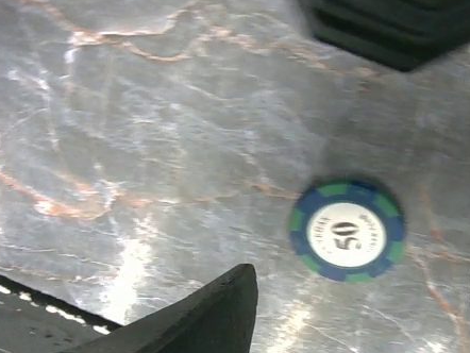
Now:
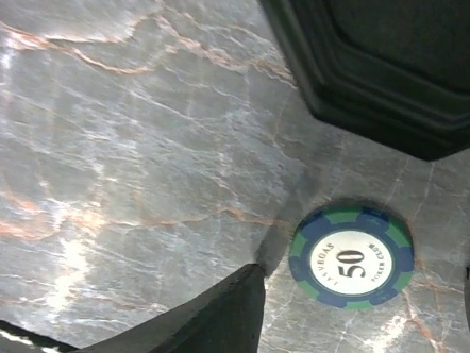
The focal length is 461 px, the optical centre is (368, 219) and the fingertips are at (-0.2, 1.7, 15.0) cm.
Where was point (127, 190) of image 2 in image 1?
[167, 170]
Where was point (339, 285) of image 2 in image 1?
[338, 258]
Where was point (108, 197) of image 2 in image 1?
[152, 177]
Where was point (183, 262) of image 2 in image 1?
[217, 237]
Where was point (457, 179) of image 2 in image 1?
[464, 147]
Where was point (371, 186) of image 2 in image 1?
[384, 157]
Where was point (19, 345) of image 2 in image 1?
[74, 323]
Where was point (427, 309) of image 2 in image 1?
[445, 281]
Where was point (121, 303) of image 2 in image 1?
[162, 280]
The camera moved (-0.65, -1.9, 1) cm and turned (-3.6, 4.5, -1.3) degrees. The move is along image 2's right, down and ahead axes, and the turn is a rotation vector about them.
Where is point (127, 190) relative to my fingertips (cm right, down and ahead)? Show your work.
In image 1: (167, 170)
Lens distortion: small
Without the rotation = (167, 170) rotated by (3.6, -4.5, 1.3) degrees = (122, 133)
Parallax in y = 133 - 190 = -57 px
Pixels from centre = 133 - 219 = -86 px
Depth = (focal length * move down - pixels from centre * move ahead) / parallax = (461 * (-1.9) - (-86) * 1) / (-57) = (-875.9 - (-86)) / (-57) = -789.9 / (-57) = 13.9 cm
Right of the camera = (x - centre x) * depth / focal length = (127 - 368) * 13.9 / 461 = -7.3 cm
Down from the camera = (y - centre y) * depth / focal length = (190 - 219) * 13.9 / 461 = -0.9 cm
Offset = (right, down, depth) - fingertips = (-7.3, -0.9, 13.9) - (-0.2, 1.7, 15.0) = (-7.1, -2.6, -1.1) cm
Between the fingers? no
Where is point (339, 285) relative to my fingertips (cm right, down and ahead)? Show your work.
In image 1: (338, 258)
Lens distortion: small
Without the rotation = (338, 258) rotated by (3.6, -4.5, 1.3) degrees = (301, 228)
Parallax in y = 228 - 285 = -57 px
Pixels from centre = 228 - 219 = 9 px
Depth = (focal length * move down - pixels from centre * move ahead) / parallax = (461 * (-1.9) - 9 * 1) / (-57) = (-875.9 - 9) / (-57) = -884.9 / (-57) = 15.5 cm
Right of the camera = (x - centre x) * depth / focal length = (339 - 368) * 15.5 / 461 = -1.0 cm
Down from the camera = (y - centre y) * depth / focal length = (285 - 219) * 15.5 / 461 = 2.2 cm
Offset = (right, down, depth) - fingertips = (-1.0, 2.2, 15.5) - (-0.2, 1.7, 15.0) = (-0.8, 0.5, 0.5) cm
Between the fingers? yes
